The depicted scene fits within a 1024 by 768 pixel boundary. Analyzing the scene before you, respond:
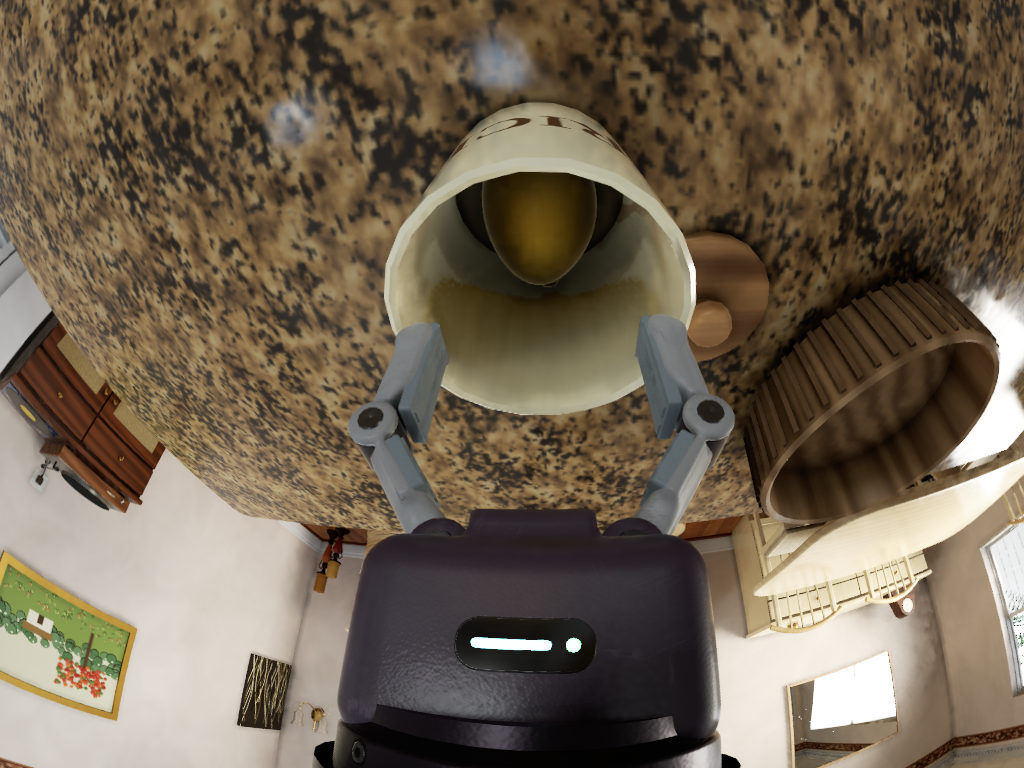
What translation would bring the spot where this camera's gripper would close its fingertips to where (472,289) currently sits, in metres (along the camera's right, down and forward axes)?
(-0.028, -0.037, 0.084)

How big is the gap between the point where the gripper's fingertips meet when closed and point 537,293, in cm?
11.2

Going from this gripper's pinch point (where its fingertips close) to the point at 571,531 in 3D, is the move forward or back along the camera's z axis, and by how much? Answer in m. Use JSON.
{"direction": "back", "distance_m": 0.057}

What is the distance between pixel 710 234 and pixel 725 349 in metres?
0.098

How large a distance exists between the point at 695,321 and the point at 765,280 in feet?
0.211

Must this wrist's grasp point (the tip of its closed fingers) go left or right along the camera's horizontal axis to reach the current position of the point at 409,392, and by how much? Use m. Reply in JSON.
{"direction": "left", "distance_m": 0.034}

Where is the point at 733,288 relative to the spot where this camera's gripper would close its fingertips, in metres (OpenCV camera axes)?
(0.139, -0.053, 0.122)

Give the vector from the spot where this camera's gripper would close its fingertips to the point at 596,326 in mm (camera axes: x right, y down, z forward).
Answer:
(31, -16, 70)

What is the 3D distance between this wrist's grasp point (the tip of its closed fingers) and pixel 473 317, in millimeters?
80

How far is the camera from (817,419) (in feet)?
0.746

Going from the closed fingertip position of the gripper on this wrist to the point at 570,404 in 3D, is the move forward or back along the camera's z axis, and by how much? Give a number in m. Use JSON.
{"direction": "forward", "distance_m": 0.046}

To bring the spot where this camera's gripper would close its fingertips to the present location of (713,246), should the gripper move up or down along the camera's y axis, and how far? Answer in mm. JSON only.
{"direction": "up", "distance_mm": 73}

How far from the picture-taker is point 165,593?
61.76 inches

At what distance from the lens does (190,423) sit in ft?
1.366

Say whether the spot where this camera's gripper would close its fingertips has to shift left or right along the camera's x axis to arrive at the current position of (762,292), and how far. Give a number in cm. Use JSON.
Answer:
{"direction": "right", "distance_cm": 16.3}

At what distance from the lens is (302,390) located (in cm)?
35.2

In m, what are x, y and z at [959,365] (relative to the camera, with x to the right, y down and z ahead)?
(0.453, -0.019, 0.236)

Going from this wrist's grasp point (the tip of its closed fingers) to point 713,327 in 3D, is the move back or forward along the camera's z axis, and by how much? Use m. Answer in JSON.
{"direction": "forward", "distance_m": 0.115}

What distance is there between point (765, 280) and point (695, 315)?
0.204 feet

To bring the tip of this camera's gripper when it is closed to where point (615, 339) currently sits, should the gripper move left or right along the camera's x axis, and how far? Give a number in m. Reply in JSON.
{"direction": "right", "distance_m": 0.037}
